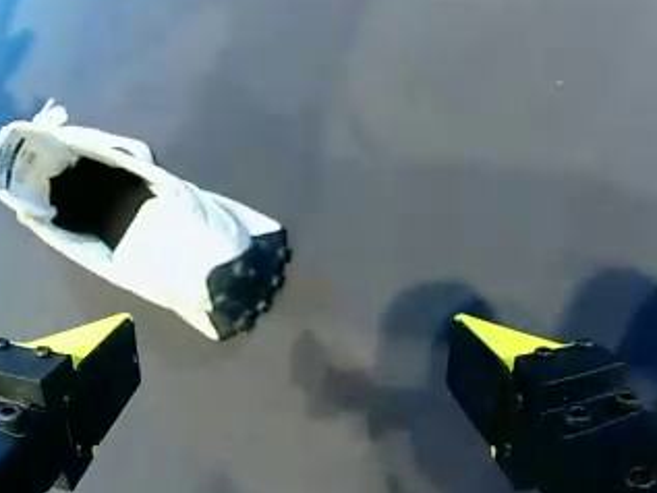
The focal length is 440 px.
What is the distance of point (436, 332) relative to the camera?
262 millimetres

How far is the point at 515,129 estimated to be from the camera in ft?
0.898

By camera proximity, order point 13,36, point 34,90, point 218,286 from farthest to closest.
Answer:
point 13,36 > point 34,90 > point 218,286

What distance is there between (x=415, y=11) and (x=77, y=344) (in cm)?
34.1

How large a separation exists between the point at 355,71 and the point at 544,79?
0.478ft

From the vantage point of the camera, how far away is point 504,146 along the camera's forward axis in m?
0.274

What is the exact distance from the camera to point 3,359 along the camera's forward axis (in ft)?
0.213

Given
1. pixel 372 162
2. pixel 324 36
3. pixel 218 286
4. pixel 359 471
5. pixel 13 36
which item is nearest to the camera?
pixel 218 286

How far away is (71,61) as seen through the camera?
0.437m

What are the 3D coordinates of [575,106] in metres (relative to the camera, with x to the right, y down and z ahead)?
(0.177, -0.089, 0.263)

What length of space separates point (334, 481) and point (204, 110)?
1.008ft

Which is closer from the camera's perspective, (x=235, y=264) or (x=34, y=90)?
(x=235, y=264)

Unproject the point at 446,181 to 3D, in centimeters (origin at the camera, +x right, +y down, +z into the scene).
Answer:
(7.8, -4.1, 28.0)

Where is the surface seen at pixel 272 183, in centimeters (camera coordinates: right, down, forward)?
(-4.1, -4.6, 31.7)

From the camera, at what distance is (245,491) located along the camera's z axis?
10.58 inches

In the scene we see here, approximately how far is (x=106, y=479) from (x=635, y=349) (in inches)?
15.59

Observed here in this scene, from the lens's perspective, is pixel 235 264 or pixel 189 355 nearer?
pixel 235 264

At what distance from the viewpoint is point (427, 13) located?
0.313m

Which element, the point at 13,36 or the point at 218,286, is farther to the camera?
the point at 13,36

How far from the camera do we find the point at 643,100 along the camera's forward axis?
9.72 inches

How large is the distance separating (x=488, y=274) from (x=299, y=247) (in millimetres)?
126

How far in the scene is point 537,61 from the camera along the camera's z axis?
0.278m

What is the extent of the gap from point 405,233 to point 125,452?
0.899 feet
